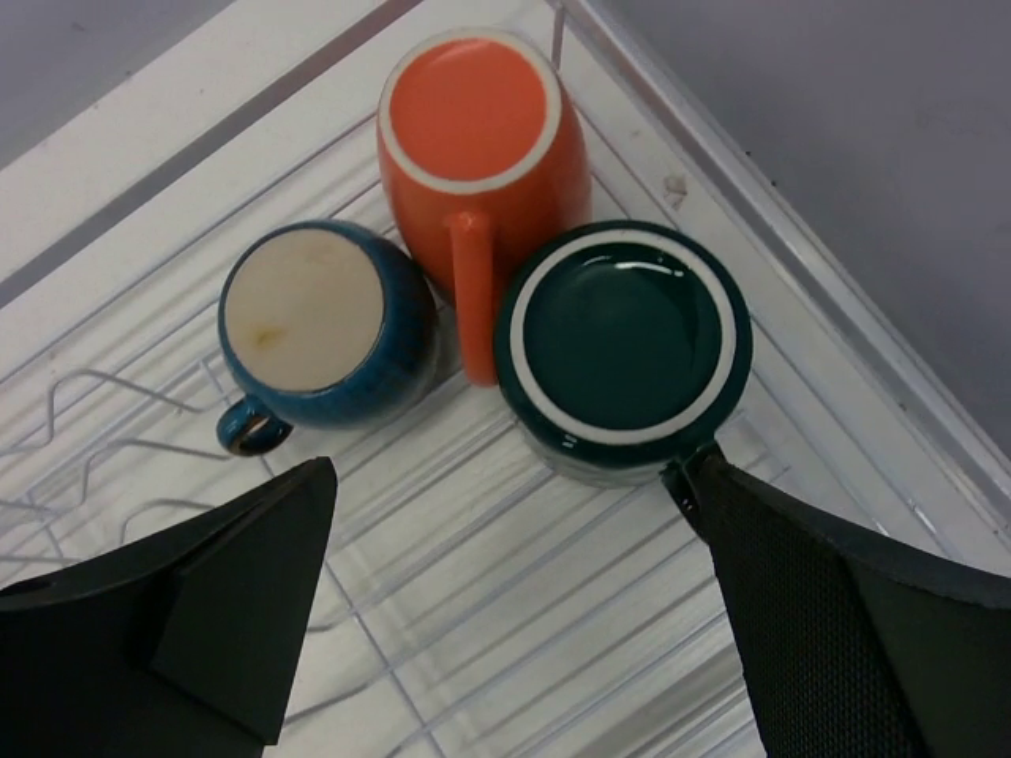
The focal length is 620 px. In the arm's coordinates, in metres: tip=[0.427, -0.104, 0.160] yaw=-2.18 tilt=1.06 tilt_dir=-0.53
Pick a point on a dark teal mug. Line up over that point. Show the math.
Dark teal mug: at (623, 330)
Spot straight below the gripper: (557, 481)
Gap right in the picture: about 0.028 m
Gap up in the picture: about 0.043 m
Picture right, in the arm's axes = (cos(yaw), sin(yaw)) = (cos(-2.18), sin(-2.18)) = (-0.572, -0.820)
Picture up, in the arm's axes = (-sin(yaw), cos(yaw)) = (0.820, -0.572)
Move = gap right * picture right + gap up * picture up = 0.028 * (-0.572, -0.820) + 0.043 * (0.820, -0.572) = (0.019, -0.048) m
New position = tip + move = (0.427, -0.104) + (0.019, -0.048) = (0.446, -0.152) m
Length of the move = sqrt(0.019^2 + (-0.048)^2) = 0.052 m
Lined up before moving (within 0.02 m)? 0.052 >= 0.02, so no
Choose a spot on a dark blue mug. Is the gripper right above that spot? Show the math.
Dark blue mug: at (324, 307)
Spot straight below the gripper: (557, 481)
Gap right in the picture: about -0.079 m
Gap up in the picture: about 0.061 m
Picture right, in the arm's axes = (cos(yaw), sin(yaw)) = (cos(-2.18), sin(-2.18)) = (-0.572, -0.820)
Picture up, in the arm's axes = (-sin(yaw), cos(yaw)) = (0.820, -0.572)
Move = gap right * picture right + gap up * picture up = -0.079 * (-0.572, -0.820) + 0.061 * (0.820, -0.572) = (0.095, 0.030) m
New position = tip + move = (0.427, -0.104) + (0.095, 0.030) = (0.522, -0.074) m
Length of the move = sqrt(0.095^2 + 0.030^2) = 0.100 m
Lined up (within 0.02 m)? 0.100 >= 0.02, so no
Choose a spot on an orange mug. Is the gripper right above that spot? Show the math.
Orange mug: at (482, 150)
Spot straight below the gripper: (557, 481)
Gap right in the picture: about -0.012 m
Gap up in the picture: about 0.096 m
Picture right, in the arm's axes = (cos(yaw), sin(yaw)) = (cos(-2.18), sin(-2.18)) = (-0.572, -0.820)
Picture up, in the arm's axes = (-sin(yaw), cos(yaw)) = (0.820, -0.572)
Move = gap right * picture right + gap up * picture up = -0.012 * (-0.572, -0.820) + 0.096 * (0.820, -0.572) = (0.086, -0.045) m
New position = tip + move = (0.427, -0.104) + (0.086, -0.045) = (0.513, -0.149) m
Length of the move = sqrt(0.086^2 + (-0.045)^2) = 0.097 m
Lined up (within 0.02 m)? 0.097 >= 0.02, so no
